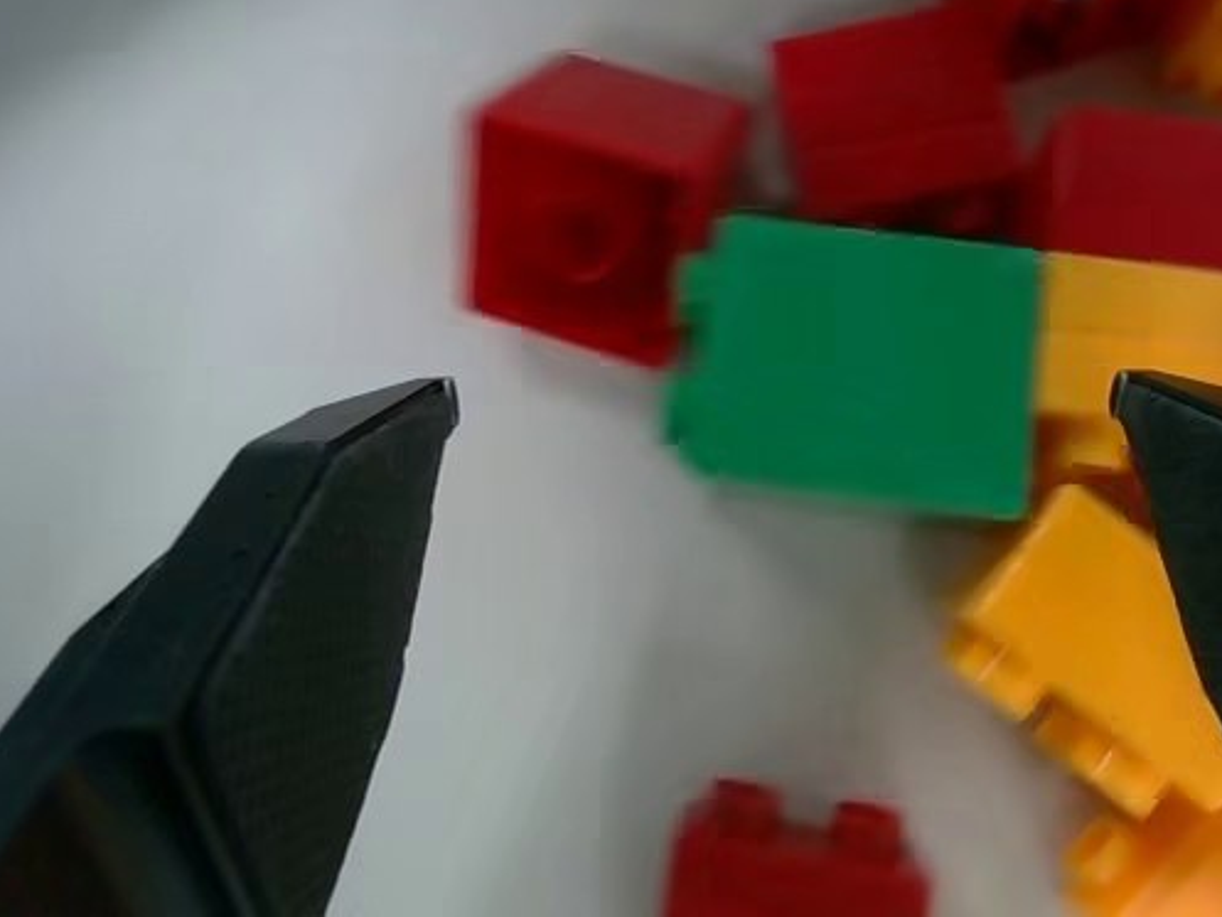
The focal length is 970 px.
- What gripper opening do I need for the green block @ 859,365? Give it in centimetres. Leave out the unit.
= 4
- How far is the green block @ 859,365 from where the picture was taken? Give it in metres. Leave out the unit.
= 0.11
